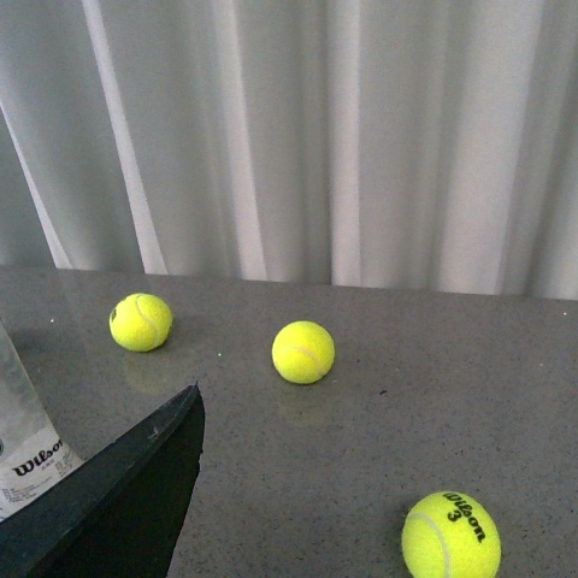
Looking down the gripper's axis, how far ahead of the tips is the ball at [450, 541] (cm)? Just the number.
11.2
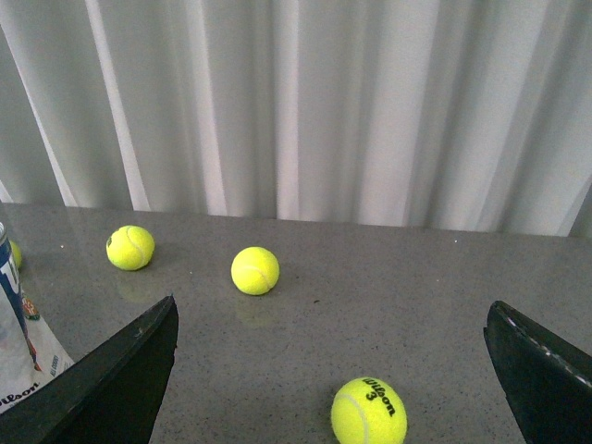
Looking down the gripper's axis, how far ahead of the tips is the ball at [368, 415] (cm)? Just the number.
11.2
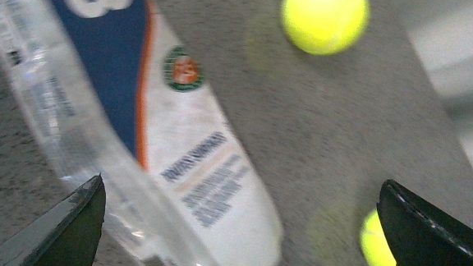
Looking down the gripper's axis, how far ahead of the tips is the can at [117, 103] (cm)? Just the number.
7.2
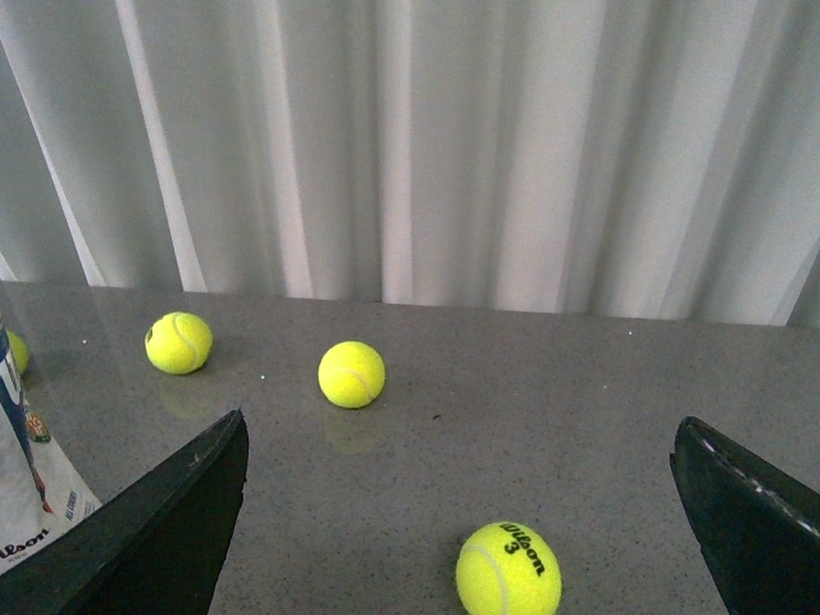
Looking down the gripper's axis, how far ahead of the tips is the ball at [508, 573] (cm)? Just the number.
11.3
